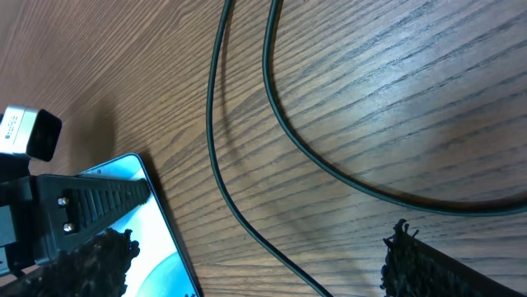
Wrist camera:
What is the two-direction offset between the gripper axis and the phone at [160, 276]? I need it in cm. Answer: 10.0 left; 15.3 down
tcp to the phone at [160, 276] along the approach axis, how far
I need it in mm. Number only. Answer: 112
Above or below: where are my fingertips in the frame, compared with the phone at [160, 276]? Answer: above
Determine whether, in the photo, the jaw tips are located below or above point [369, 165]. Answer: below
